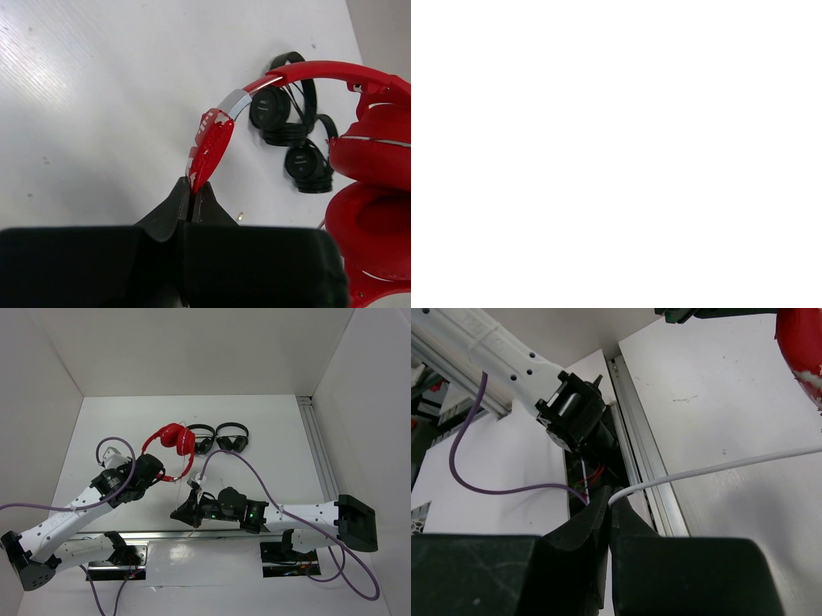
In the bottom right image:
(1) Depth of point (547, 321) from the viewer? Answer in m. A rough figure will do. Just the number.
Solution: 0.53
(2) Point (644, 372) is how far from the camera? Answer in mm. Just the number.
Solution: 500
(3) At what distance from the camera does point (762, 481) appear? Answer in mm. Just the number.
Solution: 305
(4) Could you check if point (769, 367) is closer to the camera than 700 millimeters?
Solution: yes
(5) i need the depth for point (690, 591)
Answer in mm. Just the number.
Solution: 29
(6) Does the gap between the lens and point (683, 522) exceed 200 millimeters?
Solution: yes
